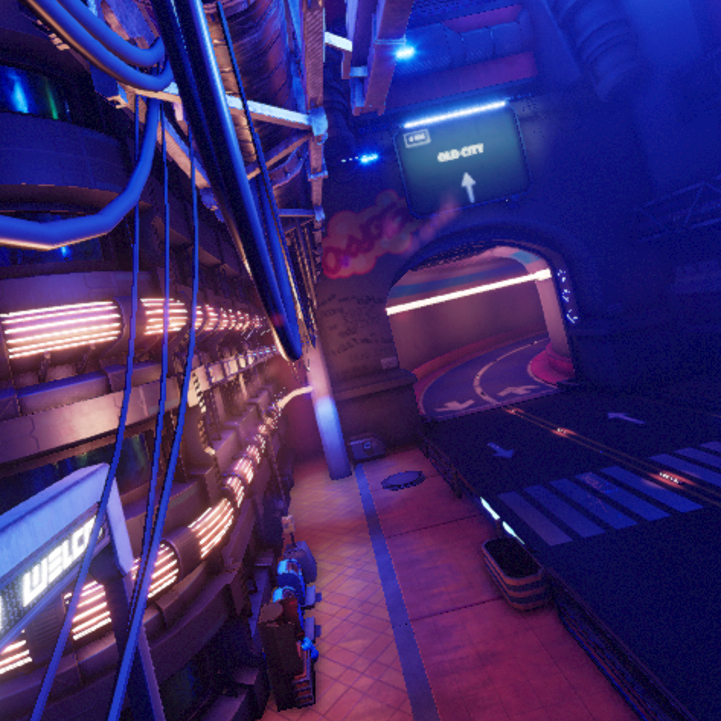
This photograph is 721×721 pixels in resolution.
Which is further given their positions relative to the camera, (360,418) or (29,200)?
(360,418)

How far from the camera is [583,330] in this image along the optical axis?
32.8 metres

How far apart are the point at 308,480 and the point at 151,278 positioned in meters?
18.8

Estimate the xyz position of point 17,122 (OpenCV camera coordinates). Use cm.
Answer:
(-625, -433, 814)

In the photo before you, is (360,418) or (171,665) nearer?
(171,665)

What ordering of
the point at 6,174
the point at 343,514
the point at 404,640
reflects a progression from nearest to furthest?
the point at 6,174 < the point at 404,640 < the point at 343,514

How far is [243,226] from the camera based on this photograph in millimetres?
3925

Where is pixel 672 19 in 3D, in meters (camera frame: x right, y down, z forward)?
(17.90, -19.70, 27.55)

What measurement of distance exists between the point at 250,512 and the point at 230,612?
15.8 ft

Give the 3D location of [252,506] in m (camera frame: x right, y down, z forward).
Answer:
(-3.59, 4.71, 16.24)

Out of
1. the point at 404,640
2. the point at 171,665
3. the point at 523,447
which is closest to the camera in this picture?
the point at 171,665

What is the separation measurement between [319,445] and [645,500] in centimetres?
1906

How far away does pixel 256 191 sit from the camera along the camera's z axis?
7855mm

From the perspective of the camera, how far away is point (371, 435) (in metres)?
28.5

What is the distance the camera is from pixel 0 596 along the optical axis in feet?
9.68

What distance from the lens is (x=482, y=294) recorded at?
68.6 m

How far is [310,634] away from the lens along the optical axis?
44.6 feet

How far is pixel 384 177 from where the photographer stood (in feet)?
95.8

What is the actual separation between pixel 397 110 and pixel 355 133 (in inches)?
120

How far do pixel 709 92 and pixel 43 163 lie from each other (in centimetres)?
3327

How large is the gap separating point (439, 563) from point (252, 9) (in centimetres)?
1557

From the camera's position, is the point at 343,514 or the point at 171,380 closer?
the point at 171,380

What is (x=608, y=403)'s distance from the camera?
97.6ft
